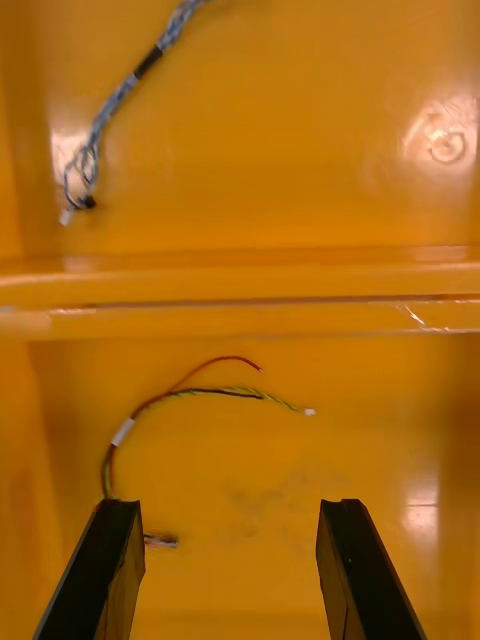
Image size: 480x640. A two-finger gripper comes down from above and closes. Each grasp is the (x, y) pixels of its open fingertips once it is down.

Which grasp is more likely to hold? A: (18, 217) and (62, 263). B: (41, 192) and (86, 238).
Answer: B

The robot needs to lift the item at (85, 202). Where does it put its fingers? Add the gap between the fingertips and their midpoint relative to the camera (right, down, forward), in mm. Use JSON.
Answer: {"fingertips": [[42, 230], [123, 190]], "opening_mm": 55, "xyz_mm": [-89, -65, 234]}

